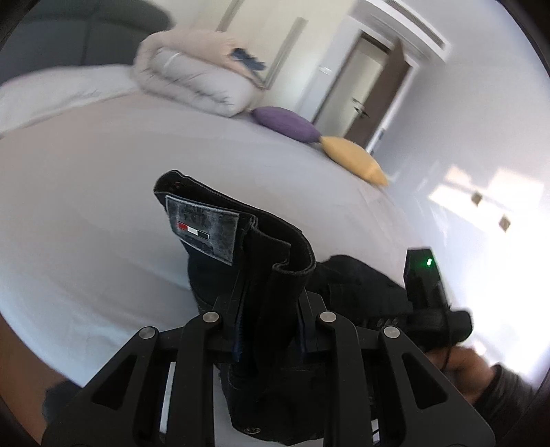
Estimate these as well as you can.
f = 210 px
- What distance is the rolled duvet seen at column 193, row 78 from the camera at? No need to be exact.
- 74 centimeters
- How far away from the viewer does the surface at column 434, row 192 sit? No need to be exact.
- 160 centimeters
- How much distance separates the camera from the surface at column 283, row 278? No need to be exact.
- 7 centimeters
- Depth estimate for the surface at column 299, row 320, please. No need to be exact.
- 8 centimeters
- How far do you reckon the rolled duvet seen at column 193, row 78 is from the surface at column 434, row 192? No need to be exact.
- 212 centimeters
- ok so the surface at column 306, row 348 and the surface at column 167, row 230, which one is further away from the camera in this shot
- the surface at column 167, row 230
